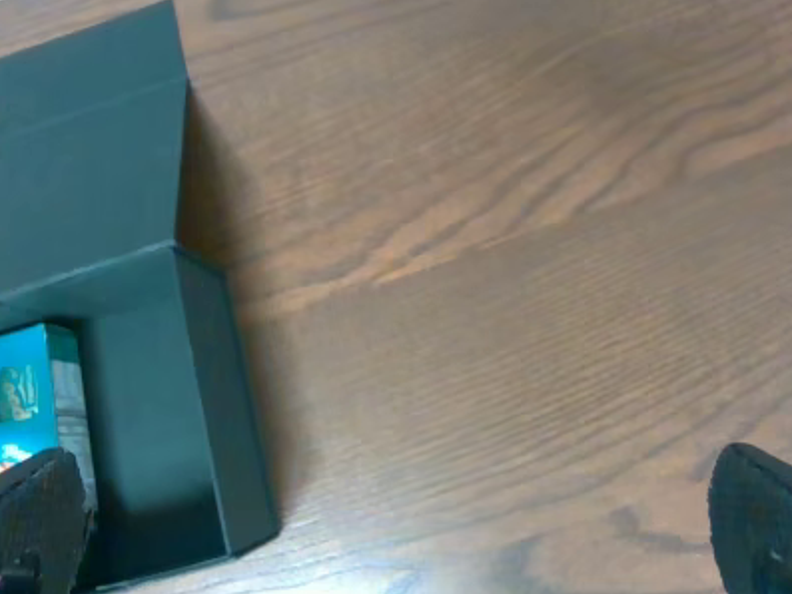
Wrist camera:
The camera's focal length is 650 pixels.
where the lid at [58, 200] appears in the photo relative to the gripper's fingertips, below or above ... Above.
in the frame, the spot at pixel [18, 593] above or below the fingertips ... Below.
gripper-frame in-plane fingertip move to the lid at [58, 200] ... 0.223 m left and 0.072 m down.
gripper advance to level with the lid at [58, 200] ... 0.337 m.
